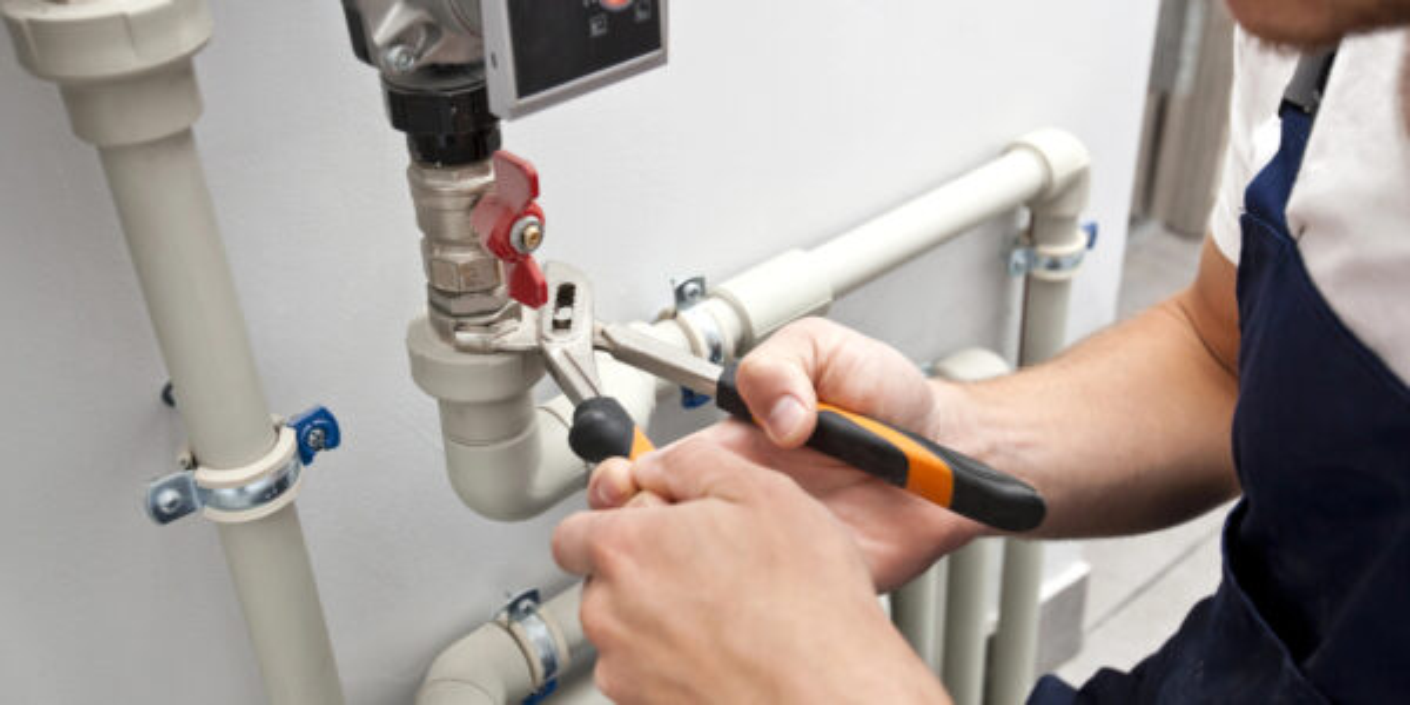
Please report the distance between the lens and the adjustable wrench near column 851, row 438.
36.7 in
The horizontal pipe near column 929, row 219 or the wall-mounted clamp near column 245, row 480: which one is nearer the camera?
the wall-mounted clamp
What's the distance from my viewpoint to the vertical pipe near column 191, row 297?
35.8 in
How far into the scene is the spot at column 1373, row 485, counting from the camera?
34.1 in
